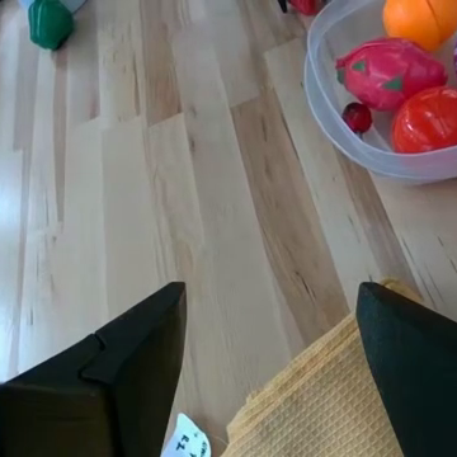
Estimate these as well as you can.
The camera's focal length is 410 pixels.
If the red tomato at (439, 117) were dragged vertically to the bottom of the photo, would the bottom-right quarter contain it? Yes
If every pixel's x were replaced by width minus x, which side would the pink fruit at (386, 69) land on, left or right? Left
